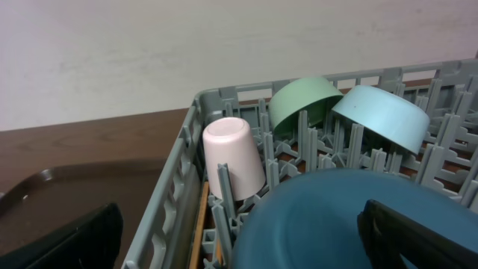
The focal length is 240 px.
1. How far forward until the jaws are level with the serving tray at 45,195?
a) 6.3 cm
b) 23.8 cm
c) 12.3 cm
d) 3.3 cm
b
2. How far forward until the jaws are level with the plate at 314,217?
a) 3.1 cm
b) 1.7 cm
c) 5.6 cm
c
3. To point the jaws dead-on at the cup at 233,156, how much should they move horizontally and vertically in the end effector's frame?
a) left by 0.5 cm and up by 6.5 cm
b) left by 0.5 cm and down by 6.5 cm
b
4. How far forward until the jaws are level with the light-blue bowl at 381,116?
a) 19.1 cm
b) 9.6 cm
a
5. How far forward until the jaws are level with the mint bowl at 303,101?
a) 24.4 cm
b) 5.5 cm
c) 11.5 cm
a
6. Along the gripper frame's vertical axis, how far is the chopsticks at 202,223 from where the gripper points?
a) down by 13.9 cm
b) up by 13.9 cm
a
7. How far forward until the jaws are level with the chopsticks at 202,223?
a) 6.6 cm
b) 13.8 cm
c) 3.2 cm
b
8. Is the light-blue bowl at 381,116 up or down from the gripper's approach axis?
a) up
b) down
b
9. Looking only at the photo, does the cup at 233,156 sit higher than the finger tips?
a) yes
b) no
a
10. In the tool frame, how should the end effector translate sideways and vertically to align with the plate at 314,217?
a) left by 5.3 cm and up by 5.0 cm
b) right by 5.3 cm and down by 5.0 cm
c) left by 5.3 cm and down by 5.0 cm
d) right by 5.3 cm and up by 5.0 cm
b
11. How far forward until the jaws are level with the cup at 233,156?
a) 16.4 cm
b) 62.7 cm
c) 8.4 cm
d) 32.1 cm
a
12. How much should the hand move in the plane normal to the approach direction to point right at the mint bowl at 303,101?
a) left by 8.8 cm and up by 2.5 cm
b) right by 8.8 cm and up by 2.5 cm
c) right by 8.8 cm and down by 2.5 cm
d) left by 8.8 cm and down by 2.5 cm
c
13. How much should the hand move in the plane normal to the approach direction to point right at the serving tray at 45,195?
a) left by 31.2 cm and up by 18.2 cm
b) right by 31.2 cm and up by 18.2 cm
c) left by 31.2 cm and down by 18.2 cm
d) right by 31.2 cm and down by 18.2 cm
c
